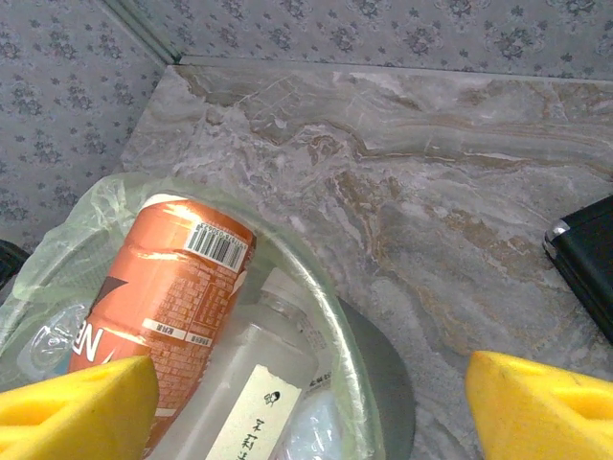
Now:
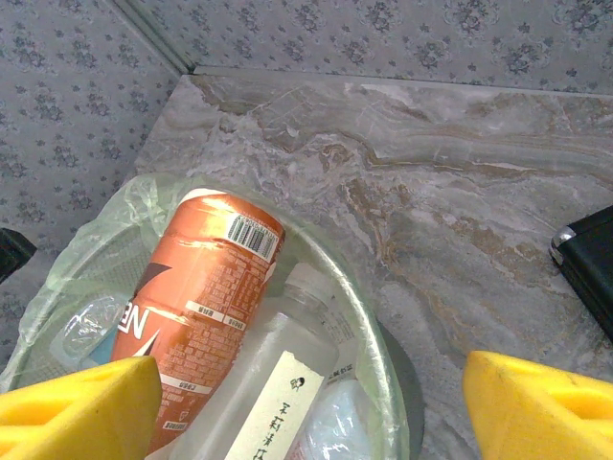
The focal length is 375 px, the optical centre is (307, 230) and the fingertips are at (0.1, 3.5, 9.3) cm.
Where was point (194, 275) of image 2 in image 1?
[152, 290]
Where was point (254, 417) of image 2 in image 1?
[225, 436]
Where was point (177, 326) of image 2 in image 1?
[133, 346]
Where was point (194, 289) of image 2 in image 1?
[152, 306]
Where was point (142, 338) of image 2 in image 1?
[95, 361]
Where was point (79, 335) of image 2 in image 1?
[49, 346]
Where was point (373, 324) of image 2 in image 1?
[347, 337]
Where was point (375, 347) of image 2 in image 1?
[350, 363]
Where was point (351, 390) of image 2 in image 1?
[331, 402]
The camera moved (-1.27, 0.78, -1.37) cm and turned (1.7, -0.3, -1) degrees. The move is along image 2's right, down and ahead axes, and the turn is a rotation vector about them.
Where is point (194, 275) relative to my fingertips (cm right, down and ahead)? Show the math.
In image 1: (152, 290)
Lens distortion: small
Without the rotation = (152, 290) rotated by (-1.7, 0.3, 1) degrees = (152, 299)
Disparity in x = 152 - 194 = -42 px
Pixels from centre = 152 - 307 = -155 px
Depth = (focal length · move right - pixels from centre · move ahead) / disparity = (375 · (-1.27) - (-155) · (-1.37)) / (-42) = (-476.25 - 212.35) / (-42) = -688.6 / (-42) = 16.4 cm
Right of the camera = (x - centre x) · depth / focal length = (194 - 307) · 16.4 / 375 = -4.9 cm
Down from the camera = (y - centre y) · depth / focal length = (275 - 230) · 16.4 / 375 = 2.0 cm
From the fingertips = (right, down, depth) - fingertips = (-4.9, 2.0, 16.4) - (0.1, 3.5, 9.3) = (-5.0, -1.5, 7.1) cm
Between the fingers? no
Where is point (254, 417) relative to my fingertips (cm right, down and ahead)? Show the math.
In image 1: (225, 436)
Lens distortion: small
Without the rotation = (225, 436) rotated by (-1.7, 0.3, 1) degrees = (222, 449)
Disparity in x = 222 - 254 = -32 px
Pixels from centre = 222 - 307 = -85 px
Depth = (focal length · move right - pixels from centre · move ahead) / disparity = (375 · (-1.27) - (-85) · (-1.37)) / (-32) = (-476.25 - 116.45) / (-32) = -592.7 / (-32) = 18.5 cm
Right of the camera = (x - centre x) · depth / focal length = (254 - 307) · 18.5 / 375 = -2.6 cm
Down from the camera = (y - centre y) · depth / focal length = (417 - 230) · 18.5 / 375 = 9.2 cm
From the fingertips = (right, down, depth) - fingertips = (-2.6, 9.2, 18.5) - (0.1, 3.5, 9.3) = (-2.7, 5.7, 9.2) cm
Between the fingers? no
